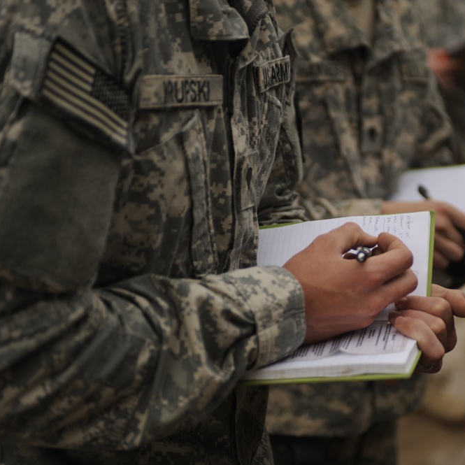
How much does the notebook page @ (x=370, y=224) measure along its longest side? (Unit: metres) No need to be exact. Answer: 0.2 m
I want to know how far the black pen @ (x=463, y=233) is from the camera. (Unit: metres) No need to be exact. Answer: 1.5 m
To pick up the notebook page @ (x=370, y=224), how wide is it across? (Unit: metres) No need to be exact. Answer: 0.1 m
